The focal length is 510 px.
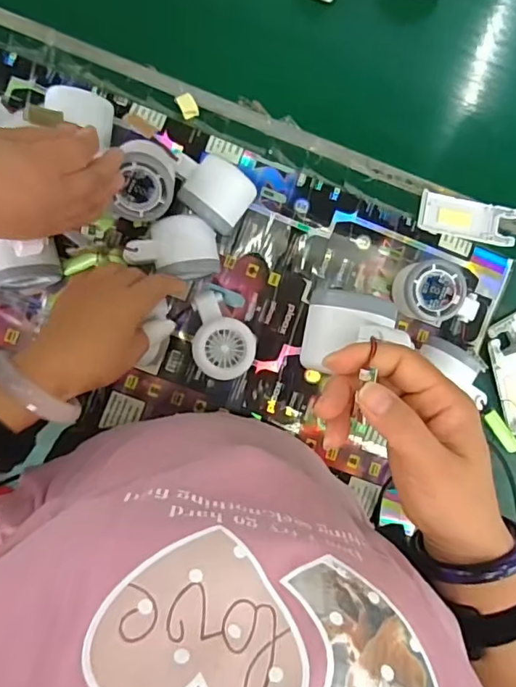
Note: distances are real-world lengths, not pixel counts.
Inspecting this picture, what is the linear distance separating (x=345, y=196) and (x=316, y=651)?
0.425 m

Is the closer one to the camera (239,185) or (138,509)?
(138,509)

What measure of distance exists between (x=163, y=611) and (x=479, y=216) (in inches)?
19.08

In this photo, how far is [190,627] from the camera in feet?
0.631

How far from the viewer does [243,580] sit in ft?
0.695

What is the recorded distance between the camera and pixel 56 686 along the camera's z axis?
0.548ft

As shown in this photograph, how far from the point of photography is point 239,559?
21.8 centimetres

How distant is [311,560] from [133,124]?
40.4cm

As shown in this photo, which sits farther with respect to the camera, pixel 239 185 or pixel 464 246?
pixel 464 246

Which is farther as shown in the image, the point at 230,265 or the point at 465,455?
the point at 230,265

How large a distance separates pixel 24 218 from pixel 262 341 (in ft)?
0.833

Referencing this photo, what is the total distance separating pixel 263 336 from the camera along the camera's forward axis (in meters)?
0.528

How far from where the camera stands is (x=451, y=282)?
48.1cm

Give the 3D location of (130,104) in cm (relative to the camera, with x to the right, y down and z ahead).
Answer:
(-12.4, -23.4, 50.1)

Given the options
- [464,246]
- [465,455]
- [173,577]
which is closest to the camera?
[173,577]

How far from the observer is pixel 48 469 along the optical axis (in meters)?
0.404

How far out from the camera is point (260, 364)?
0.525 m

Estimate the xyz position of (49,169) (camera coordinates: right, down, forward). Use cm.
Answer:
(-13.6, -11.5, 34.1)

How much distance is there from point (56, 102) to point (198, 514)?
390 millimetres

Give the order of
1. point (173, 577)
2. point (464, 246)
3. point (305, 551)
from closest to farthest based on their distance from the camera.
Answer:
point (173, 577) < point (305, 551) < point (464, 246)

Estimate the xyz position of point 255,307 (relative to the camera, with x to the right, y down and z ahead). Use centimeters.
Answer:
(-0.2, -3.7, 52.5)

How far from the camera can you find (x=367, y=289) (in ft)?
1.741

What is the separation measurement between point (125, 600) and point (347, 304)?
219 millimetres
